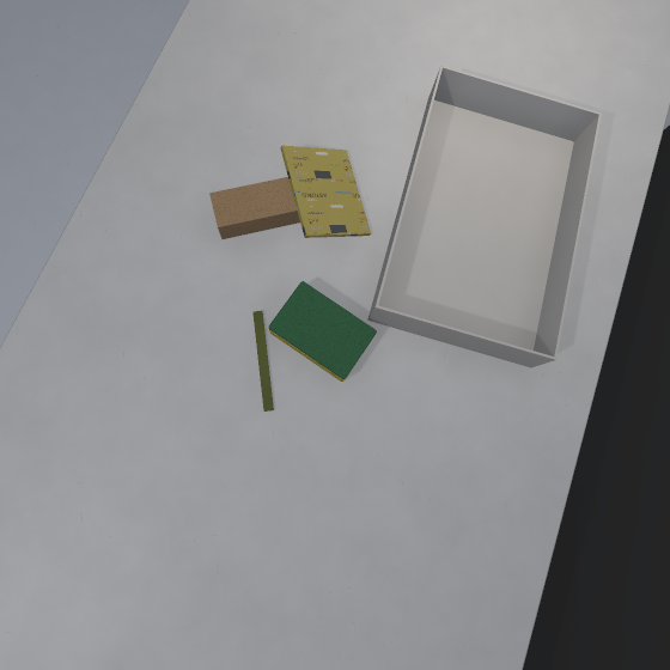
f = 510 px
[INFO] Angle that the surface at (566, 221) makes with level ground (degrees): 90
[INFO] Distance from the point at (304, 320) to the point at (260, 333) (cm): 6.2
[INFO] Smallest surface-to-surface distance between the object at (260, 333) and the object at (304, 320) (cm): 0.6
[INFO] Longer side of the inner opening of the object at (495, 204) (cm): 33.3
